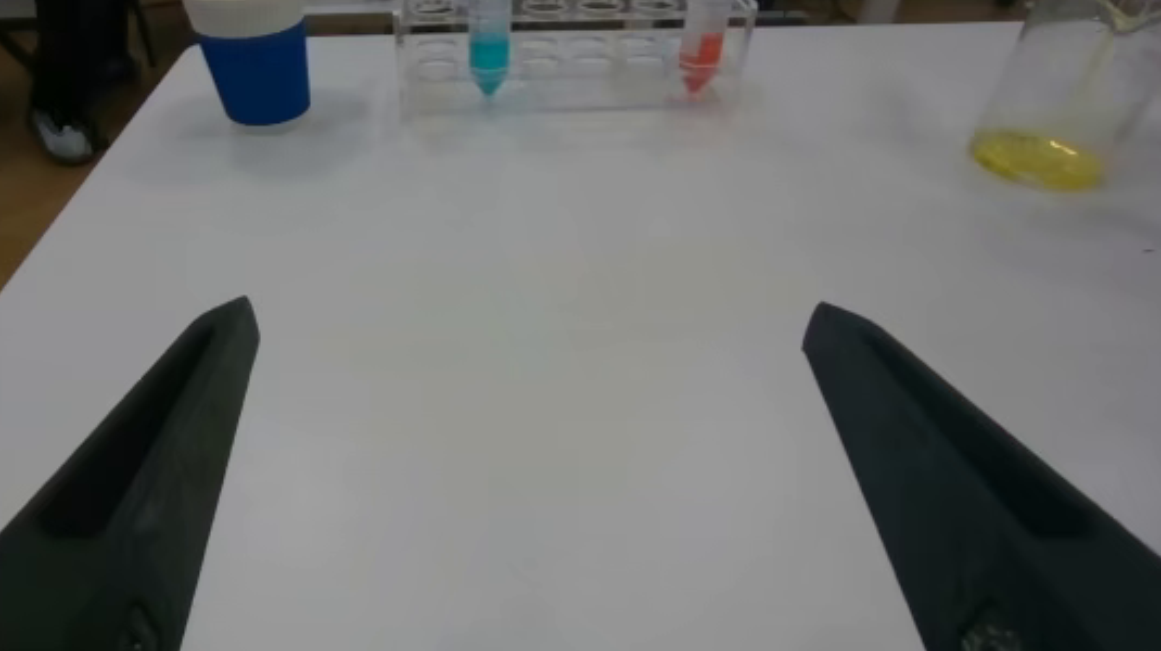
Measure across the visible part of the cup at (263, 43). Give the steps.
True size ≈ 6.3 cm
Edges: (202, 48), (303, 41)
Size in pixels = sqrt((303 - 202)^2 + (48 - 41)^2) = 101 px
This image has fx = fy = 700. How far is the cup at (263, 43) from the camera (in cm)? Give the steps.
Distance = focal length * true size / size in pixels = 700 * 6.3 / 101 = 43.7 cm
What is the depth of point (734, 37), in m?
0.520
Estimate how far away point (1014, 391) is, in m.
0.302
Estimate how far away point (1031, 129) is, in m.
0.404
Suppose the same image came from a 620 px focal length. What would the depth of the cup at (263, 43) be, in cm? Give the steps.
Distance = focal length * true size / size in pixels = 620 * 6.3 / 101 = 38.7 cm
